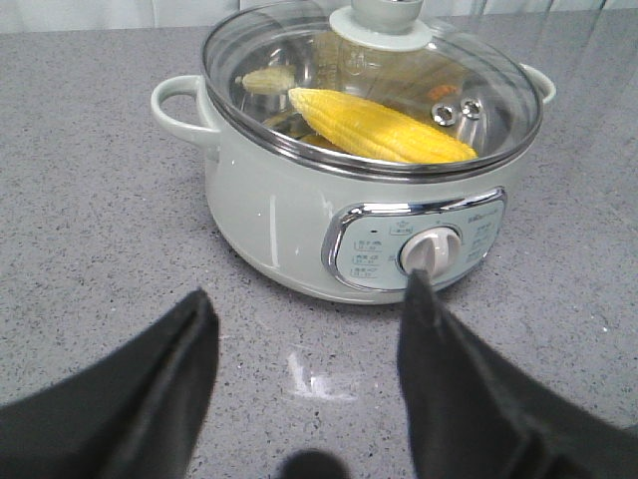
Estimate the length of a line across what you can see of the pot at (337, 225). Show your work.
Actual size ≈ 23.4 cm
Edge pixels: (201, 52), (497, 230)
Apparent size = √((497 - 201)² + (230 - 52)²) = 345 px
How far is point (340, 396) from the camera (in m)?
0.317
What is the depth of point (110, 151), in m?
0.474
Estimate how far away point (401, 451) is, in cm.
29.5
